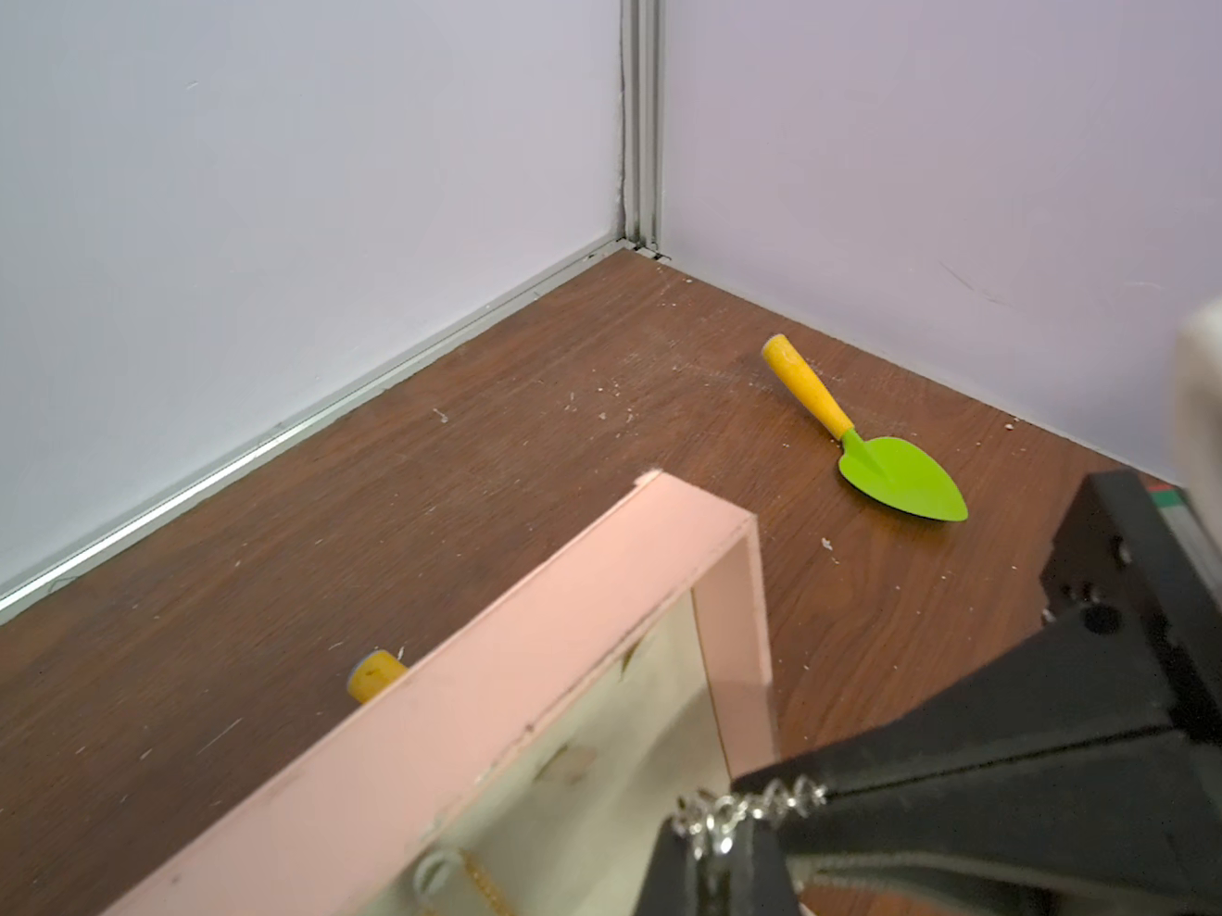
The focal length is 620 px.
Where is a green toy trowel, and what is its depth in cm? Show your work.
Pixel: (888, 468)
Opposite edges: (776, 375), (952, 521)
Size in the image = √((952 − 776)² + (521 − 375)²) = 229 px
Real size ≈ 17.4 cm
Depth = focal length × real size / size in the image = 620 × 17.4 / 229 = 47.1 cm
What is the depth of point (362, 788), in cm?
9.3
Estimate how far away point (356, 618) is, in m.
0.37
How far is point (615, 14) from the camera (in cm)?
57.7
